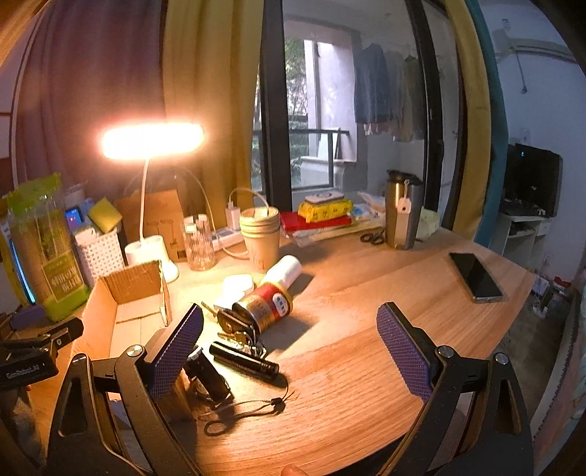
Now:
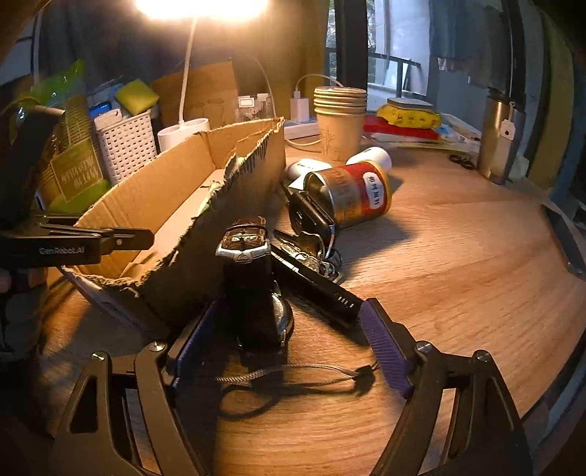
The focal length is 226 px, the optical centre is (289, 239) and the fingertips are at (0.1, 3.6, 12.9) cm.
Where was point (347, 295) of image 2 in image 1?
[267, 362]
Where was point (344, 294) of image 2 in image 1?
[264, 362]
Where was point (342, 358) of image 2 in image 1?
[269, 395]
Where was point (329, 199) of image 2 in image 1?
[250, 314]
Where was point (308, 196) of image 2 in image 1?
[233, 314]
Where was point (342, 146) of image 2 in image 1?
[264, 258]
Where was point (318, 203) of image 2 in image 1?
[241, 317]
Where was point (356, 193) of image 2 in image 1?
[268, 308]
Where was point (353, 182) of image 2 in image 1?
[265, 303]
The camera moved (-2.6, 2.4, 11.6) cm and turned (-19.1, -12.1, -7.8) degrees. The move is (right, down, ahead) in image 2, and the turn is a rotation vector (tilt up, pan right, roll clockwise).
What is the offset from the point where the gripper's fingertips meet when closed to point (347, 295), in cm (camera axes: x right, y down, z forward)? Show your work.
In image 1: (267, 362)
Lens distortion: too large to triangulate
Depth ≈ 12.7 cm
Right of the camera ≈ 3.4 cm
Down from the camera ≈ 3.3 cm
Offset = (right, down, depth) − fingertips = (3.4, 3.3, 12.7) − (0.1, 3.6, 12.9) = (3.3, -0.3, -0.2) cm
Between the fingers? maybe
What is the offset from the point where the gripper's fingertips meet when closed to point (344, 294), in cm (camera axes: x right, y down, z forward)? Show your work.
In image 1: (264, 362)
Lens distortion: too large to triangulate
Depth ≈ 12.7 cm
Right of the camera ≈ 3.2 cm
Down from the camera ≈ 3.2 cm
Offset = (right, down, depth) − fingertips = (3.2, 3.2, 12.7) − (0.1, 3.6, 12.9) = (3.1, -0.4, -0.2) cm
Between the fingers? maybe
